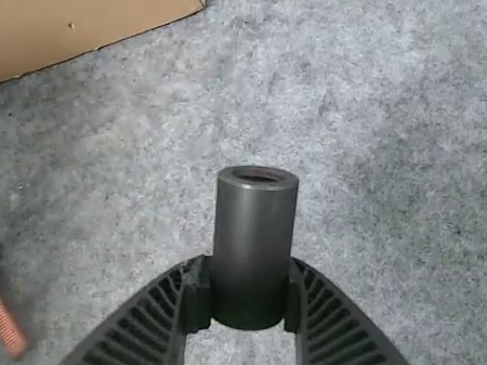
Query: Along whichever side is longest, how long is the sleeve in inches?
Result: 1.6 inches
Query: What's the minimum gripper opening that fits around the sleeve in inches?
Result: 0.8 inches
